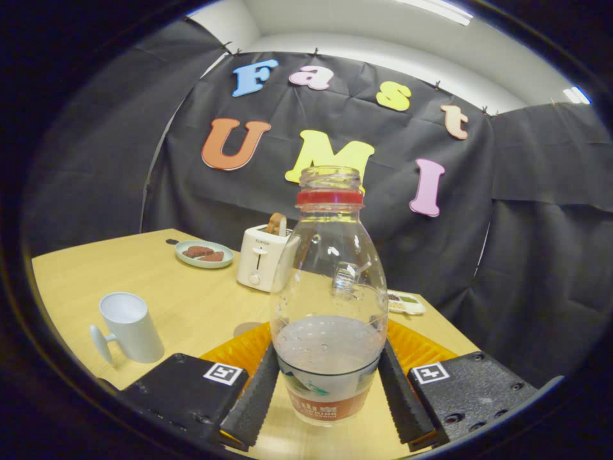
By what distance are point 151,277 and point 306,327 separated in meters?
0.516

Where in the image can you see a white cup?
(129, 327)

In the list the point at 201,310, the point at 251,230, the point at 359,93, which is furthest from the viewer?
the point at 359,93

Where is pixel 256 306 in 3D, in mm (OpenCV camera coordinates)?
(-118, 199, 440)

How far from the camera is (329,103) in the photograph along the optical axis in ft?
2.766

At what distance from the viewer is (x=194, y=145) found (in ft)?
2.877

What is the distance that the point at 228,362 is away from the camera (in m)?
0.078

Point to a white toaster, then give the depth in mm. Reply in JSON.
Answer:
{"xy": [260, 257], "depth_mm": 504}

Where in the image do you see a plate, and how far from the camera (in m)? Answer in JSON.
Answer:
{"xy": [204, 253], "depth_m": 0.659}

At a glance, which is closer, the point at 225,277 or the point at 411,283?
the point at 225,277

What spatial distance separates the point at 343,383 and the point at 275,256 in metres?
0.434

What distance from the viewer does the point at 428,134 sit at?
0.828m

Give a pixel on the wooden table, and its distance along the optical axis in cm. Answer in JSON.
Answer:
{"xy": [182, 299], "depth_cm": 37.1}

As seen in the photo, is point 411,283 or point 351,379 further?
point 411,283

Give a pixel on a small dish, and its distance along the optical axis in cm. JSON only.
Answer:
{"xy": [407, 302], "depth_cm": 58.3}

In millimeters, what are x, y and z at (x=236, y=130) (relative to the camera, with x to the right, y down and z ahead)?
(-350, -553, 869)

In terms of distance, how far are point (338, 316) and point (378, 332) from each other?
0.088 feet

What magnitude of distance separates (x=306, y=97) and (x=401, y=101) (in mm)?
506

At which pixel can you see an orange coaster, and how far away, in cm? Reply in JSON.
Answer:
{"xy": [242, 350], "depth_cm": 9.2}

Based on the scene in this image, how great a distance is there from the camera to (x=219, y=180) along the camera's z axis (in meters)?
0.876

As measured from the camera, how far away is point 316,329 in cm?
8.3

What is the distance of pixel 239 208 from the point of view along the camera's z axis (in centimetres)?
87.1

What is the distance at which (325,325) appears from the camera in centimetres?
8.3
